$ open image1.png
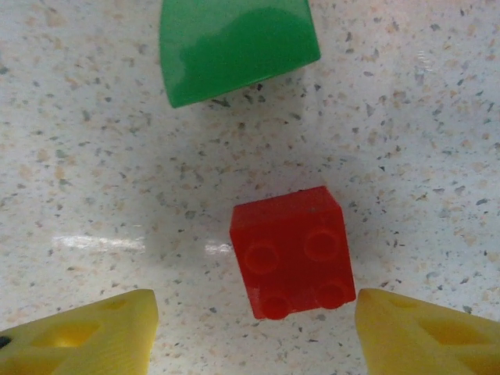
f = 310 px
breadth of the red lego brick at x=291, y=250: 1.2 inches
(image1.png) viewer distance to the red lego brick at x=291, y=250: 3.3 inches
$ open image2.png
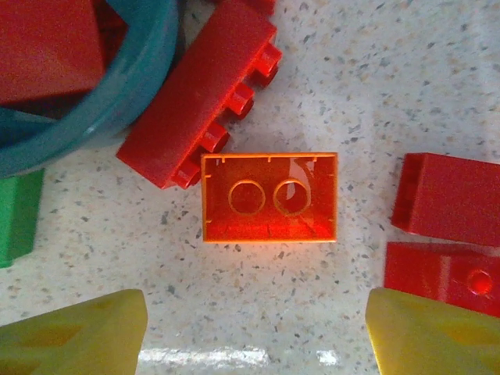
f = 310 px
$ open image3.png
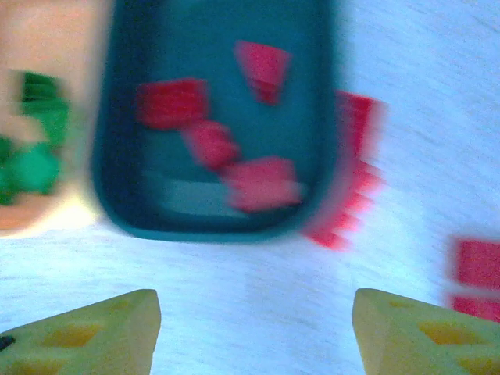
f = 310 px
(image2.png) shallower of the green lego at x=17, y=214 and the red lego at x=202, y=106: the red lego
